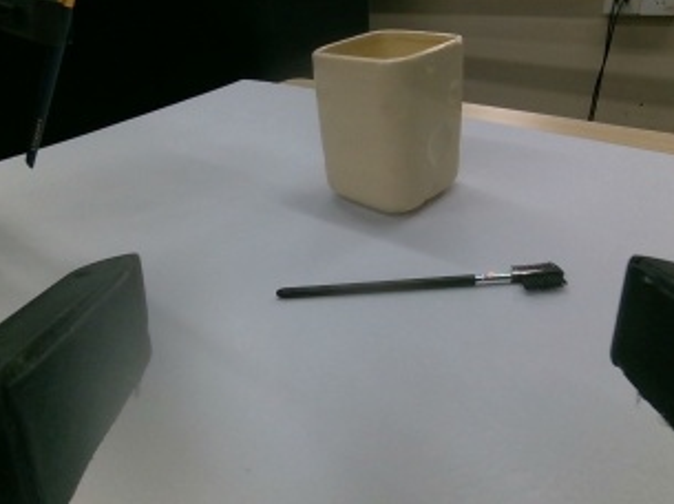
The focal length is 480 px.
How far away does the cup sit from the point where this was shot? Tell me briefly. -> In this image, the depth of the cup is roughly 29.8 cm.
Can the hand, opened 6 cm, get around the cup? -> No.
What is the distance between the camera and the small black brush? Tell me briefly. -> Along the camera's viewing axis, the small black brush is 27.4 cm out.
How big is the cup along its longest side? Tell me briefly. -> Measured end to end, the cup is approximately 14.0 cm.
